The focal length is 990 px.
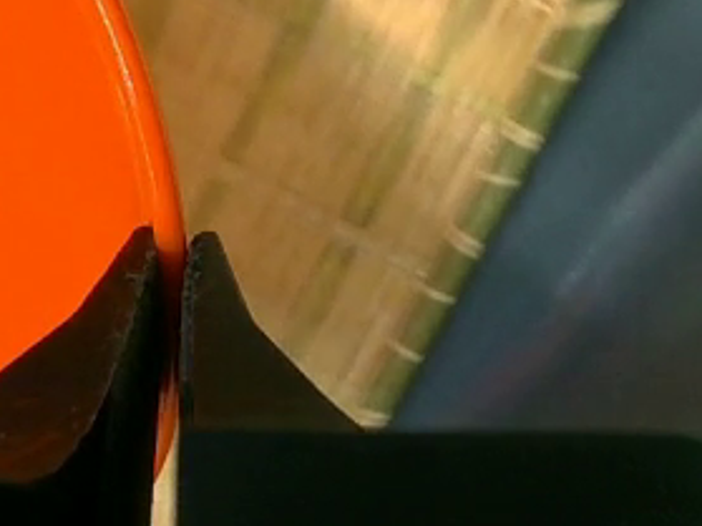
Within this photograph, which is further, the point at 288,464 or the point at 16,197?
the point at 16,197

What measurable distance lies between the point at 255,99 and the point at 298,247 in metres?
0.039

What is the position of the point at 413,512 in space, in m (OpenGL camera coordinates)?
(0.002, -0.008, -0.034)

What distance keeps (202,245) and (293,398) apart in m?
0.053

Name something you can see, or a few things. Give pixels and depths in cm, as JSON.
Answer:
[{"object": "woven mat", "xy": [446, 81], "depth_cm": 24.1}]

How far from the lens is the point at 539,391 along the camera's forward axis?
10.12 inches

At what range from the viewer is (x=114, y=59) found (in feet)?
0.407

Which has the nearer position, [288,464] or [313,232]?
[288,464]

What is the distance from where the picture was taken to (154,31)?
23.7cm

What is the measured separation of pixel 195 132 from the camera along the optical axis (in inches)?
9.63

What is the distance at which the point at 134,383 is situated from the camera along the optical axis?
0.291 feet

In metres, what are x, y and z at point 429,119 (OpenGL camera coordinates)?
(0.019, 0.035, -0.244)

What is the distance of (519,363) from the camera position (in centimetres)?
26.3

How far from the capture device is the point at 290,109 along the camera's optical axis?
0.244m

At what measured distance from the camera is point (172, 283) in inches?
4.85

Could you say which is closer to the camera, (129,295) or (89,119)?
(129,295)

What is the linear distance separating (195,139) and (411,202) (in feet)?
0.184
